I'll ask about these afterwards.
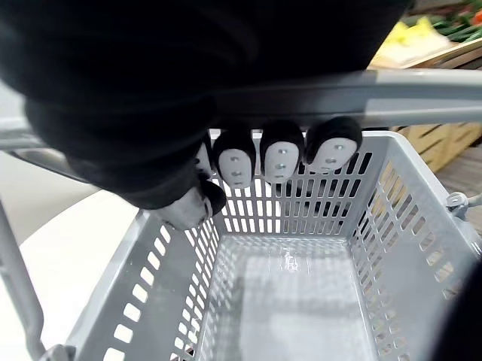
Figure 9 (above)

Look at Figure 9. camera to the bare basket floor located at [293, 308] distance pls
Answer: 30.8 centimetres or so.
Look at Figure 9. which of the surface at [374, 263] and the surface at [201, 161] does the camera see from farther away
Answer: The surface at [374, 263] is further away.
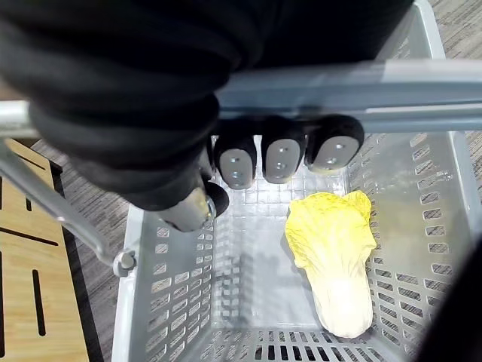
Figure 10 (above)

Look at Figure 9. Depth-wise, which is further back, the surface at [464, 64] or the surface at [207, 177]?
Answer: The surface at [464, 64], by depth.
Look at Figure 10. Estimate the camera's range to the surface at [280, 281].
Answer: Somewhere near 29.7 centimetres.
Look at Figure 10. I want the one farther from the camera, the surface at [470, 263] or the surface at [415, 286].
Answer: The surface at [415, 286] lies farther out.
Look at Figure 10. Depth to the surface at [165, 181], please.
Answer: It's about 6.0 centimetres away.
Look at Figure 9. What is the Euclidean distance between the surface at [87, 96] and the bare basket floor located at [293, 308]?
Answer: Straight line: 33.7 centimetres.
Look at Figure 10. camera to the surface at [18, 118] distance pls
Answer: The camera is 7.7 centimetres from the surface at [18, 118].
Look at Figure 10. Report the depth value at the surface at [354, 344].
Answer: It's roughly 23.2 centimetres from the lens.
